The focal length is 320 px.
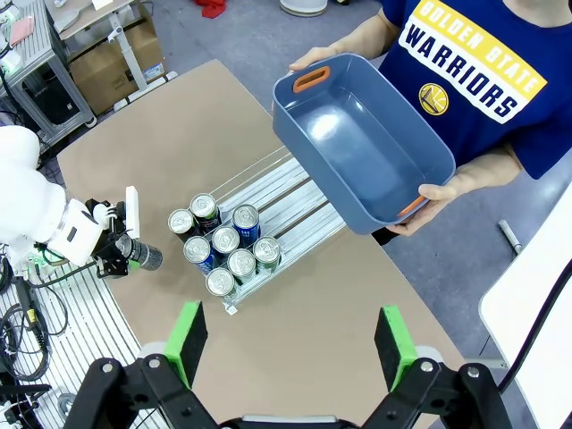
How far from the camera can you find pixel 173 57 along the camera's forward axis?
2017 mm

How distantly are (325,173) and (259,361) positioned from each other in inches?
17.08

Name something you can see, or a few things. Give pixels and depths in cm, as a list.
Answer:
- bin (357, 147): 56.6 cm
- dispenser (286, 201): 77.3 cm

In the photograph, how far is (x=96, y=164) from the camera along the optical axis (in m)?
0.791

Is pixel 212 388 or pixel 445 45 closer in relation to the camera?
pixel 445 45

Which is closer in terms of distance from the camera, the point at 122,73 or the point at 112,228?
the point at 112,228

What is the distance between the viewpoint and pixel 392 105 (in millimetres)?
521

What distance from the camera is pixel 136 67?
1.616 m

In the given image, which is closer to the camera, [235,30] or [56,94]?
[56,94]

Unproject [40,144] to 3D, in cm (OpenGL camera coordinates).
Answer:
(-156.1, 49.3, -158.4)

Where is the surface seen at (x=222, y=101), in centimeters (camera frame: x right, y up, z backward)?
(-18.5, 34.7, -87.3)

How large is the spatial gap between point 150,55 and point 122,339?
1.717m

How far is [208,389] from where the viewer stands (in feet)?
2.063

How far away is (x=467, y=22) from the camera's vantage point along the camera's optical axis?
391 mm

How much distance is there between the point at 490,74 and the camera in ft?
1.366

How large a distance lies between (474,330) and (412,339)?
49.31 inches

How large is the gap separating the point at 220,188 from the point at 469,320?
1610mm

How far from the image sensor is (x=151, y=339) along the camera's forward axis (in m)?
0.656
